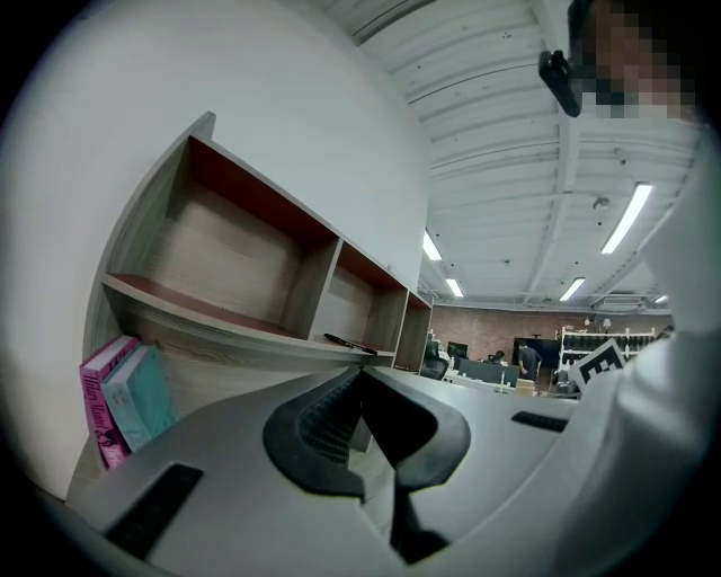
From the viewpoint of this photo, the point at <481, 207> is 187.8cm away.
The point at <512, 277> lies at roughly 310.6cm from the camera.
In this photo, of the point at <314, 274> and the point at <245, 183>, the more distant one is the point at <314, 274>.
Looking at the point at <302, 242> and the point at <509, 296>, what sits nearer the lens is the point at <302, 242>.
